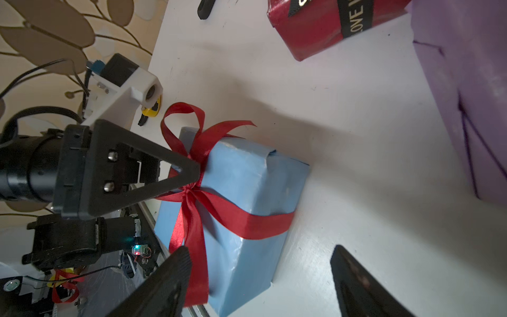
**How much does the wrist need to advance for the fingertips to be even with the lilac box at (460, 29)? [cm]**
3.6 centimeters along the approach axis.

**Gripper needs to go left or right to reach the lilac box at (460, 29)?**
I'm going with right.

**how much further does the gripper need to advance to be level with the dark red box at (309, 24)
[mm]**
Estimated 132 millimeters.

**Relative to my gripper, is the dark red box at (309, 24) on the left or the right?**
I'm going with right.

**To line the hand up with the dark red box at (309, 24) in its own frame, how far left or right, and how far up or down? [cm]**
Go 4.5 centimeters right and 11.5 centimeters up.

